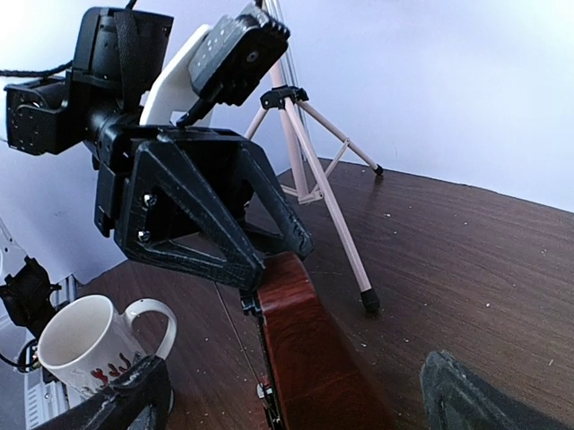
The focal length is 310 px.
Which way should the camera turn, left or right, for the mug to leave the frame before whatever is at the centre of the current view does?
Right
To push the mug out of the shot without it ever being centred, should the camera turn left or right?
Right
